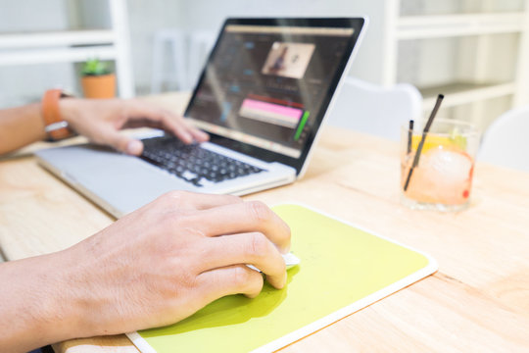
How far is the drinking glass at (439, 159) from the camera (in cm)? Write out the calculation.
Opposite edges: (440, 119), (440, 210)
Physical size ≈ 13.0 cm
Size in the image = 210 - 119 = 91 px
Focal length ≈ 470 px
Distance = focal length × physical size / size in the image = 470 × 13.0 / 91 = 67.1 cm
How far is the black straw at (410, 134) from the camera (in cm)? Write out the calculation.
Opposite edges: (411, 119), (408, 153)
Physical size ≈ 5.1 cm
Size in the image = √((411 - 408)² + (153 - 119)²) = 34 px
Distance = focal length × physical size / size in the image = 470 × 5.1 / 34 = 70.5 cm
